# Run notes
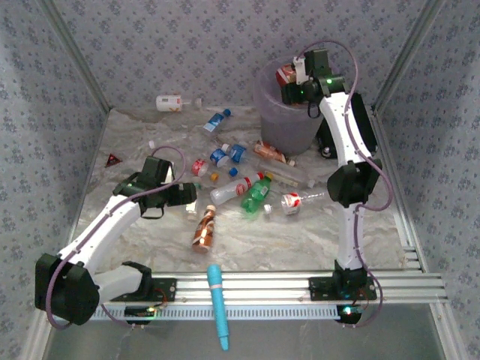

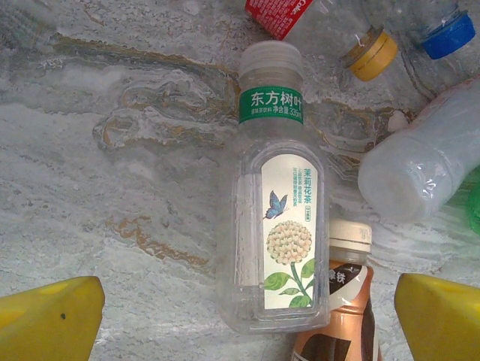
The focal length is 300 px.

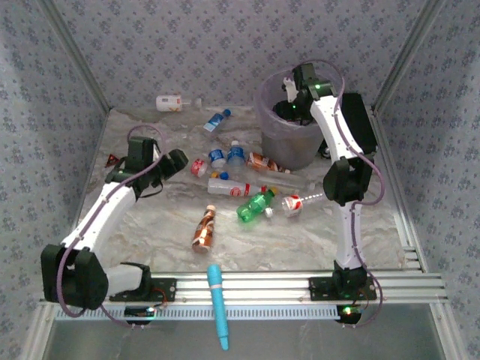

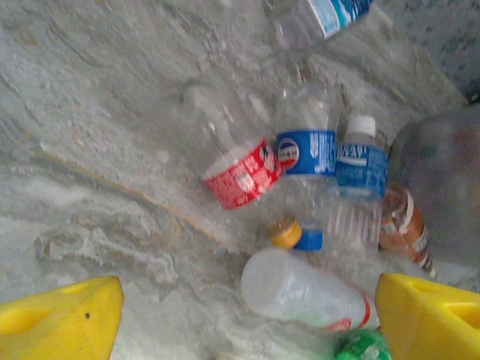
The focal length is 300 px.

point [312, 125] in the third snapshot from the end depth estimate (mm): 219
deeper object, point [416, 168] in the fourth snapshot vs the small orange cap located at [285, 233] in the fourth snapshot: point [416, 168] in the fourth snapshot
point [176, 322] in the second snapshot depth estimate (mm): 197
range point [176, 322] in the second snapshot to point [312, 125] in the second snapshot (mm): 168
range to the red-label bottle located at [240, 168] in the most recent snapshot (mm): 216
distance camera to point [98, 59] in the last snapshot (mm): 225
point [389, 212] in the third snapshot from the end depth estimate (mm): 196
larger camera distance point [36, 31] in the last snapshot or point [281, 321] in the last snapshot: point [281, 321] in the last snapshot
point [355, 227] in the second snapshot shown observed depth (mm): 193
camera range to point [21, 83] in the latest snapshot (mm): 198
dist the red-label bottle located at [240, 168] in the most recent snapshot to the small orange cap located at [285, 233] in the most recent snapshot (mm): 75
